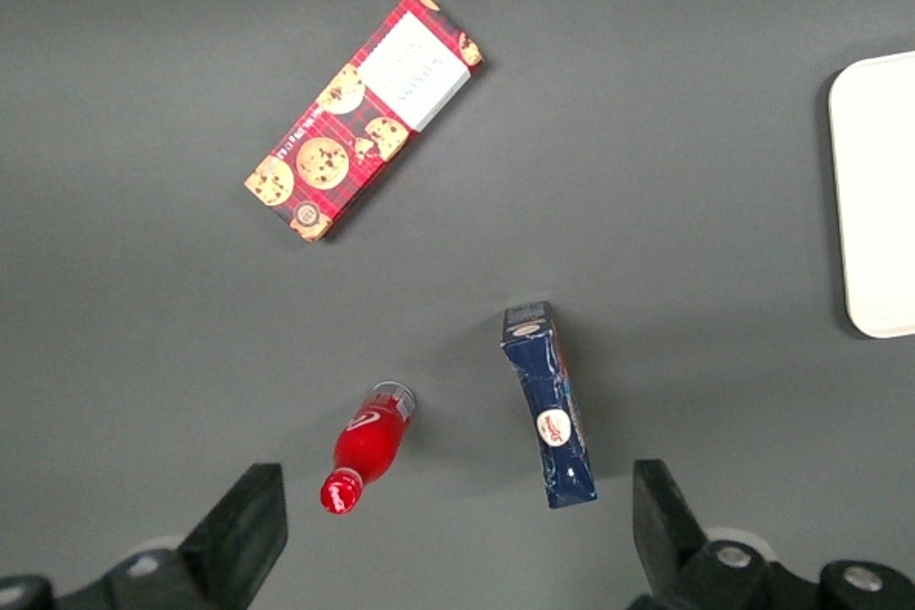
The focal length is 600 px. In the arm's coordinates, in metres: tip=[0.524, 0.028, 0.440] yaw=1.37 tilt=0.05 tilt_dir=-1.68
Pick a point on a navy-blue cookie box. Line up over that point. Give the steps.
Navy-blue cookie box: pixel (551, 423)
Where the gripper would land: (506, 249)
Gap right in the picture ≈ 0.039 m
Gap up in the picture ≈ -0.123 m
Picture right, in the arm's axes = (cos(yaw), sin(yaw)) = (cos(1.37), sin(1.37)) = (0.199, 0.980)
Picture up, in the arm's axes = (-sin(yaw), cos(yaw)) = (-0.980, 0.199)
Move = gap right × picture right + gap up × picture up = 0.039 × (0.199, 0.980) + (-0.123) × (-0.980, 0.199) = (0.128, 0.014) m
Goal = tip + move = (0.524, 0.028) + (0.128, 0.014) = (0.652, 0.042) m
Distance to move = √(0.128² + 0.014²) = 0.129 m
Lined up before the move (within 0.02 m)? 0.129 ≥ 0.02, so no
